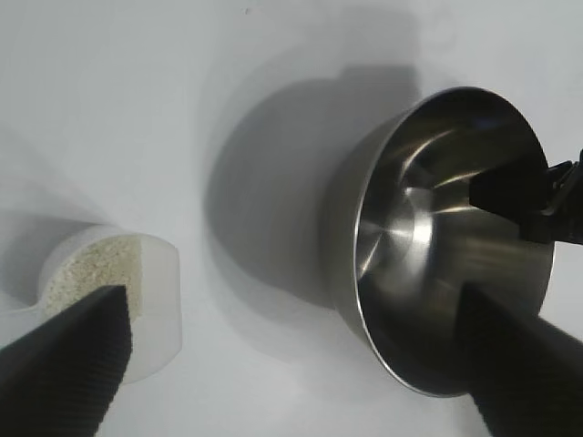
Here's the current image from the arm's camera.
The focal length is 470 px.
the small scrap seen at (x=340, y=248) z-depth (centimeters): No small scrap visible
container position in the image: (x=437, y=274)
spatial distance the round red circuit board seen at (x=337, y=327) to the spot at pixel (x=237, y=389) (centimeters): Not in view
